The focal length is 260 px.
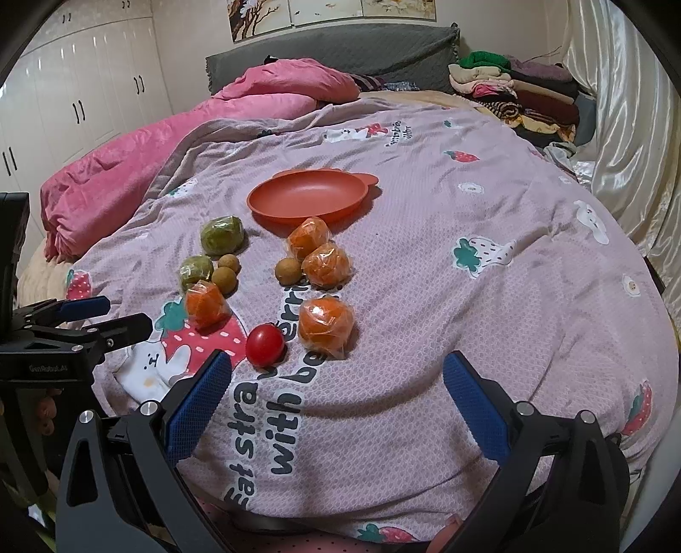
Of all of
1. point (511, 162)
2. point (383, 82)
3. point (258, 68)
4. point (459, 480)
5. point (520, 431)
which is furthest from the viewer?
point (383, 82)

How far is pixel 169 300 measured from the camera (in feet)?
0.770

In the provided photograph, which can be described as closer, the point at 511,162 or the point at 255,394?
the point at 255,394

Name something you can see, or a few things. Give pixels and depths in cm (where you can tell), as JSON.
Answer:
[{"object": "pink blanket", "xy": [170, 153], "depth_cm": 42.6}, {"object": "red tomato", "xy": [265, 345], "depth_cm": 17.7}, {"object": "empty orange plate", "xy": [311, 200], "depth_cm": 32.8}, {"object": "grey headboard", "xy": [341, 51]}, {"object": "cream curtain", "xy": [630, 128]}]

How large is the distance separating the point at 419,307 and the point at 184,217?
362 millimetres

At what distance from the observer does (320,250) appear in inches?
8.79

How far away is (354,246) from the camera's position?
0.827 feet

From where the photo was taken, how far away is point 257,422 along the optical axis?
0.515ft

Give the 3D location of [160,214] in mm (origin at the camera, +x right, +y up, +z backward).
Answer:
(-313, 118, -375)

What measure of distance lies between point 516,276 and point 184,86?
122.37 inches

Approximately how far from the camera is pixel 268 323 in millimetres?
203

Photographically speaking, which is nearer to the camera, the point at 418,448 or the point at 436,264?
the point at 418,448

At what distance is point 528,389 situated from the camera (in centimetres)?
12.8

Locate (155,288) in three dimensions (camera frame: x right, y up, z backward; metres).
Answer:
(-0.202, -0.008, -0.238)

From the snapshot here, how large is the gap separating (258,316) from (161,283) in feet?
0.450

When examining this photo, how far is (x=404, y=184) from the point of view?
1.077ft

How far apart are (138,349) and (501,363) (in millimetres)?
323

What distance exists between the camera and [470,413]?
0.260 ft
